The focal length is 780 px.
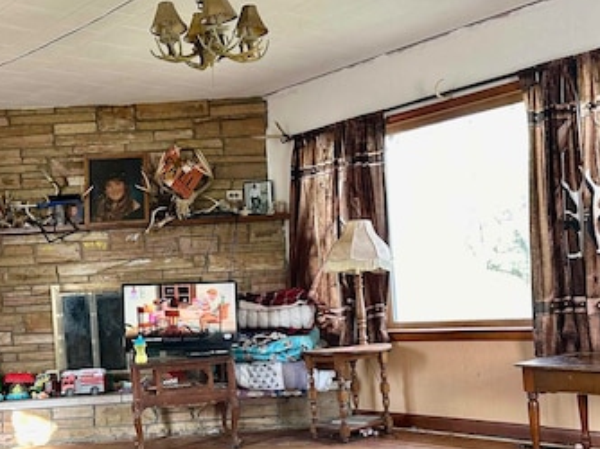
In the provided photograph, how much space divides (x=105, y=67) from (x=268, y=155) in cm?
148

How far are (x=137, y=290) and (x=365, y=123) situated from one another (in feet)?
6.43

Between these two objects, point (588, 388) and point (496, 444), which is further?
point (496, 444)

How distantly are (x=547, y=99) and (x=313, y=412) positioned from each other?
238 centimetres

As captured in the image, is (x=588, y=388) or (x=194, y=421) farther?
(x=194, y=421)

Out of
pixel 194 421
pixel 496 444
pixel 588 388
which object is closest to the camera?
pixel 588 388

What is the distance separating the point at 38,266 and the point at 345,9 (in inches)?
119

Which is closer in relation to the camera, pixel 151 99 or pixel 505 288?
pixel 505 288

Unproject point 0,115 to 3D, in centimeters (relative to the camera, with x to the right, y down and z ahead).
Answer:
(-229, -82, 599)

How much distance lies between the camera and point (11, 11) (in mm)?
4182

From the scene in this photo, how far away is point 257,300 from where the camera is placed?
18.6 feet

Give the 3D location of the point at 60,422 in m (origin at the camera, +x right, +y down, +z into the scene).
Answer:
(-1.71, 1.42, 5.40)

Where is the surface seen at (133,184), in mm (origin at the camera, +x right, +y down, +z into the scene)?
(-1266, -302, 5940)

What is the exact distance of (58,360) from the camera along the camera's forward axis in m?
5.77

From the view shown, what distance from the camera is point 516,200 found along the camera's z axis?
478 cm

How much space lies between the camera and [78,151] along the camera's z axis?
599 cm

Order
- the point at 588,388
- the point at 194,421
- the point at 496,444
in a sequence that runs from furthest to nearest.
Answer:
the point at 194,421
the point at 496,444
the point at 588,388

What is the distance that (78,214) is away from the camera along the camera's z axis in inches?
231

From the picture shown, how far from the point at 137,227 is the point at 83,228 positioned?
0.40m

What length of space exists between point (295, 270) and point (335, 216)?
0.56 m

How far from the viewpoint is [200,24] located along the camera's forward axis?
3.32m

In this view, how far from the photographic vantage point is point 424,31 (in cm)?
495

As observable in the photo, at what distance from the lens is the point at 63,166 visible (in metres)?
5.96
